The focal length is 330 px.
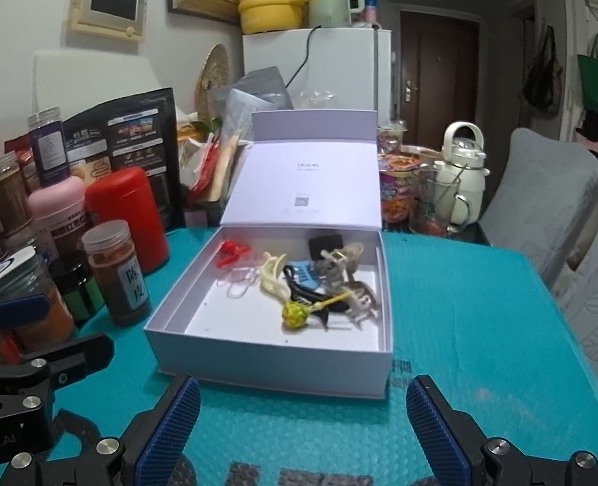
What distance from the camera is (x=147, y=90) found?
66.3 cm

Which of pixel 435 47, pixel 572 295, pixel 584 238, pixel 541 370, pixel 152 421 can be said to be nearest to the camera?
pixel 152 421

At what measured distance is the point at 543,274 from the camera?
57.9 centimetres

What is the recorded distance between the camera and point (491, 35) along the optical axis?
262.3 cm

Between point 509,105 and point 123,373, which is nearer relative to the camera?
point 123,373

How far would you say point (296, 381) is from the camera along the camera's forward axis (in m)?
0.27

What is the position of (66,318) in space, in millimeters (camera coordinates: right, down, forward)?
(-285, 81, 322)

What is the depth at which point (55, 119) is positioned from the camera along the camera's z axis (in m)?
0.37

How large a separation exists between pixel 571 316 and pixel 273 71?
0.74 m

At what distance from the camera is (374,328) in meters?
0.34

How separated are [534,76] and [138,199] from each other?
7.719 feet

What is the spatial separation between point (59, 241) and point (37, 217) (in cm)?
5.2

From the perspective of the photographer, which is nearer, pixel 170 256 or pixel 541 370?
pixel 541 370

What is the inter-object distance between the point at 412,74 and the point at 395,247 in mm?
3639

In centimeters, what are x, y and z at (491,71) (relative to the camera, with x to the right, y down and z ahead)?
(201.6, -192.6, 276.3)

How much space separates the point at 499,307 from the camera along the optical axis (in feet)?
1.16

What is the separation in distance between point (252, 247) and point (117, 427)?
0.973 ft

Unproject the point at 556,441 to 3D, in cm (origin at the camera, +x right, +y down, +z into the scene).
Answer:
(23.2, 16.6, 18.5)

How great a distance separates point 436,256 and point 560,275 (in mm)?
424

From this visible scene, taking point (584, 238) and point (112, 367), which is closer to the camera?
point (112, 367)

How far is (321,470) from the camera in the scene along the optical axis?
203mm

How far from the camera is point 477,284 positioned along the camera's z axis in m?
0.39

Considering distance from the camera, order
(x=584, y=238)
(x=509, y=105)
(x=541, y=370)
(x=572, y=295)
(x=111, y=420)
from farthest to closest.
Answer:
(x=509, y=105), (x=584, y=238), (x=572, y=295), (x=541, y=370), (x=111, y=420)
